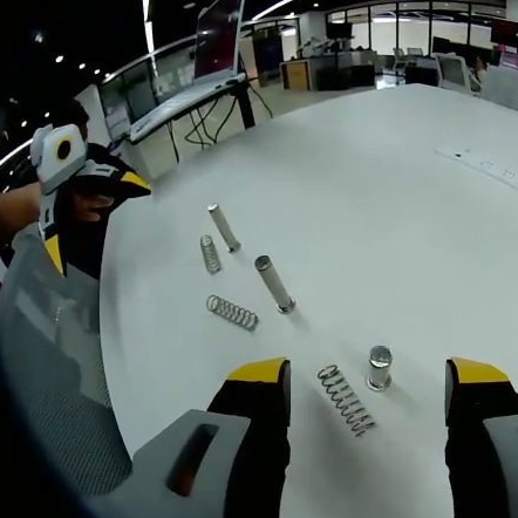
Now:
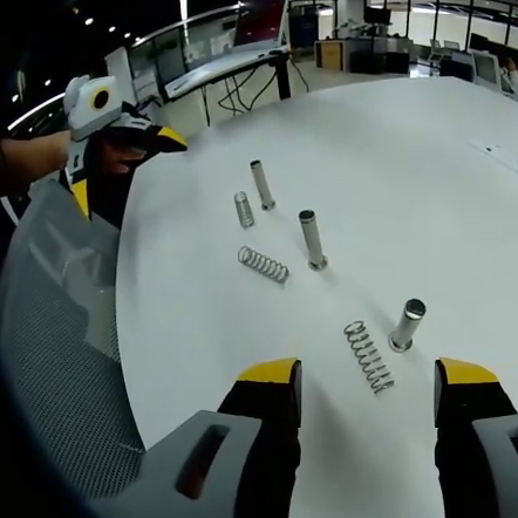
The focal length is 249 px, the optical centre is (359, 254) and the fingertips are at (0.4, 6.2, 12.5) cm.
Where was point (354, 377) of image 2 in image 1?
[333, 421]
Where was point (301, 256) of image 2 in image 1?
[269, 299]
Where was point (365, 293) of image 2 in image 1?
[336, 333]
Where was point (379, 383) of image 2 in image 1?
[359, 426]
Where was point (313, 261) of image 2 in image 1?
[281, 305]
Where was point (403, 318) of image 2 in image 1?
[371, 364]
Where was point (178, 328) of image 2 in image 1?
[161, 381]
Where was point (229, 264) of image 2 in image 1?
[200, 313]
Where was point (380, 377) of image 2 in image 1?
[360, 421]
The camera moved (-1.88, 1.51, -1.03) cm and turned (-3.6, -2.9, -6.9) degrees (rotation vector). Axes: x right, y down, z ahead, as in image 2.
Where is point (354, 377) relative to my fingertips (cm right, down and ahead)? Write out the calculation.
Same point in image 1: (333, 421)
Lens distortion: too large to triangulate
Depth by eye ≈ 15.3 cm
Right of the camera ≈ -0.4 cm
Down from the camera ≈ 8.3 cm
From the fingertips = (right, down, depth) − fingertips = (-0.4, 8.3, 15.3) − (0.4, 6.2, 12.5) = (-0.8, 2.1, 2.8) cm
Would closing now pinch that exact spot? no
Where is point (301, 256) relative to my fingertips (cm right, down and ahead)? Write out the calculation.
Same point in image 1: (269, 299)
Lens distortion: too large to triangulate
Depth by eye ≈ 21.8 cm
Right of the camera = (x − centre x) × depth / focal length = (301 − 359) × 21.8 / 249 = -5.1 cm
Down from the camera = (y − centre y) × depth / focal length = (256 − 254) × 21.8 / 249 = 0.2 cm
From the fingertips = (right, down, depth) − fingertips = (-5.1, 0.2, 21.8) − (0.4, 6.2, 12.5) = (-5.5, -6.0, 9.3) cm
Would closing now pinch that exact spot? no
